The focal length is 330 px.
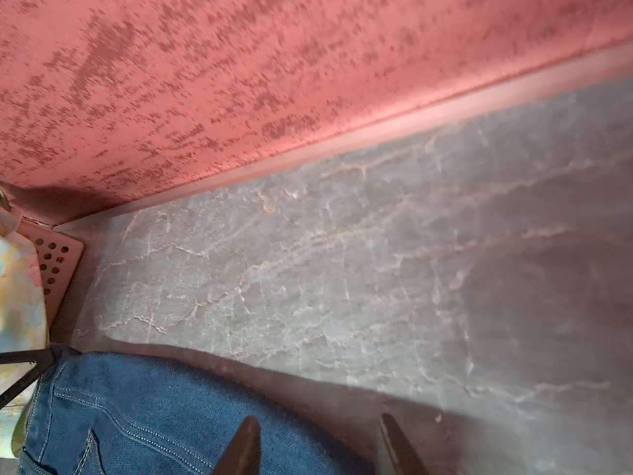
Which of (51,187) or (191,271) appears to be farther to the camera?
(51,187)

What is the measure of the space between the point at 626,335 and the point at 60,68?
351 millimetres

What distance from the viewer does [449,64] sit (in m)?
0.190

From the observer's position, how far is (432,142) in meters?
0.190

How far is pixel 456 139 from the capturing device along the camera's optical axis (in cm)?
18.2

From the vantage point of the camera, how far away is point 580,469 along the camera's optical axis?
112 mm

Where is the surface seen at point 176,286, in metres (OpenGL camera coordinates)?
(-0.130, -0.043, -0.302)

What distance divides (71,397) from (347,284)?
0.321 meters

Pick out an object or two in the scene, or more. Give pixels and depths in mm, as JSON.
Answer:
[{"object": "pink perforated basket", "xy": [57, 262], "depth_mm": 454}]

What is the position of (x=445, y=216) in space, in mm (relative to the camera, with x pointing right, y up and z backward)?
(66, 10, -171)

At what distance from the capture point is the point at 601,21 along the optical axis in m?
0.154

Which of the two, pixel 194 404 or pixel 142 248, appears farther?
pixel 142 248

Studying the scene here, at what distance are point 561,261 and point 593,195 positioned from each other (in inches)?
1.12

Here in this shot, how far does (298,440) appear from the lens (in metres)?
0.167

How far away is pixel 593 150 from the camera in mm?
142

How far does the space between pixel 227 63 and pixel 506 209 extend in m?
0.181

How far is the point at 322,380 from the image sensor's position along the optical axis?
0.181 meters
